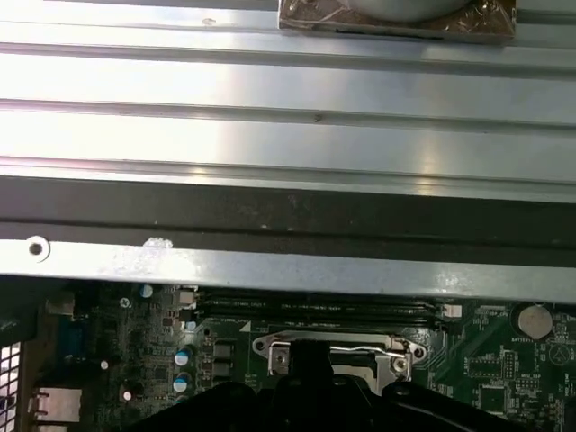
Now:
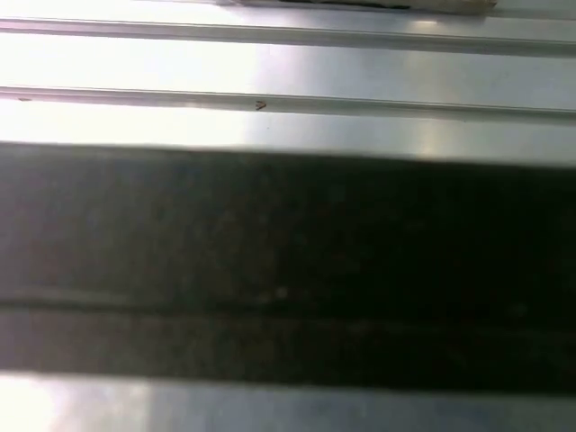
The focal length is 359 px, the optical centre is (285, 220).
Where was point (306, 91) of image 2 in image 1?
[357, 107]
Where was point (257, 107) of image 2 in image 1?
[316, 120]
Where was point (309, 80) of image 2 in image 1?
[358, 98]
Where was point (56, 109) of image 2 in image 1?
[153, 121]
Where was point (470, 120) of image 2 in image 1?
[489, 132]
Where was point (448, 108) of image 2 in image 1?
[472, 122]
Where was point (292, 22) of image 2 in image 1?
[345, 50]
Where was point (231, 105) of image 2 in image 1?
[295, 118]
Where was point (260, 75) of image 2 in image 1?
[319, 94]
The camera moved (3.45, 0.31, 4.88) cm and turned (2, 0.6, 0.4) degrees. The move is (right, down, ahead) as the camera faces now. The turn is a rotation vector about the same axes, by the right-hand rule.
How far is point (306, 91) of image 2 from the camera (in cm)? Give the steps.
Match in image 1: (357, 107)
Lens distortion: small
With the camera's turn undone = (357, 107) rotated by (-2, -0.6, -0.4) degrees = (352, 120)
Parallax in x = 352 - 306 = 46 px
Pixels from centre = 352 - 285 = 67 px
Depth = (focal length · move right - pixels from centre · move ahead) / parallax = (359 · 3.45 - 67 · 4.88) / 46 = (1238.55 - 326.96) / 46 = 911.59 / 46 = 19.8 cm
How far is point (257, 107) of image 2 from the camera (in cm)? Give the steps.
Match in image 1: (316, 120)
Lens distortion: small
With the camera's turn undone = (316, 120) rotated by (-2, -0.6, -0.4) degrees = (311, 133)
Parallax in x = 311 - 257 = 54 px
Pixels from centre = 311 - 285 = 26 px
Depth = (focal length · move right - pixels from centre · move ahead) / parallax = (359 · 3.45 - 26 · 4.88) / 54 = (1238.55 - 126.88) / 54 = 1111.67 / 54 = 20.6 cm
